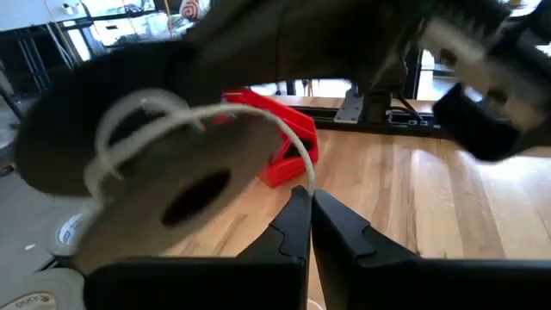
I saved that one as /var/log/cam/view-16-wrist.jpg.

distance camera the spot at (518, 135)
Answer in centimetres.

9.6

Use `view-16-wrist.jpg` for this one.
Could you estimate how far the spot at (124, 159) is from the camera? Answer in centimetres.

8.3

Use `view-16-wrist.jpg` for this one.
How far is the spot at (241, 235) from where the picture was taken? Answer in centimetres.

40.2

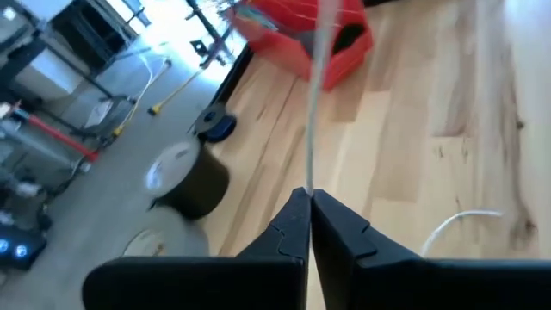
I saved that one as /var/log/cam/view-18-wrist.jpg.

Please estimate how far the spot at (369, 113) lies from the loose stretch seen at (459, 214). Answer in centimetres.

17.1

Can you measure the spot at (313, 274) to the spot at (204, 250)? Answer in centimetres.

15.2

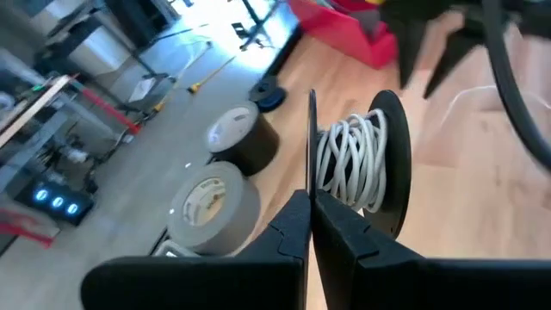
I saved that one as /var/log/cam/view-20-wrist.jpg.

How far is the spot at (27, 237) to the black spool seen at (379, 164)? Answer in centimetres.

326.4

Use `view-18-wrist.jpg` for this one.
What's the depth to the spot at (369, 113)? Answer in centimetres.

37.6

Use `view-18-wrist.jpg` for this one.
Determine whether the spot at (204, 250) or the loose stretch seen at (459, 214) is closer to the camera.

loose stretch seen at (459, 214)

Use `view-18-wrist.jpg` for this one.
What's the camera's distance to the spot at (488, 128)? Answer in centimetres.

29.1

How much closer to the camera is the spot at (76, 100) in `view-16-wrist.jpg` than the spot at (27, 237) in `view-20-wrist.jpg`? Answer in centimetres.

233.5

